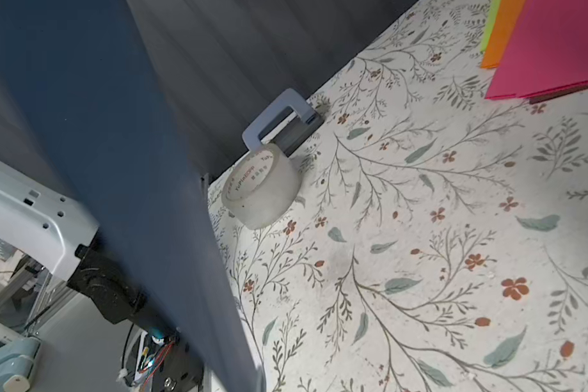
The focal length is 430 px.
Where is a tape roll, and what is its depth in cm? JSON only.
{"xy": [264, 180], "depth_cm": 50.4}
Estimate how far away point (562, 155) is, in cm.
31.3
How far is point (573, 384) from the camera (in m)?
0.228
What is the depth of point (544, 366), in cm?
24.2
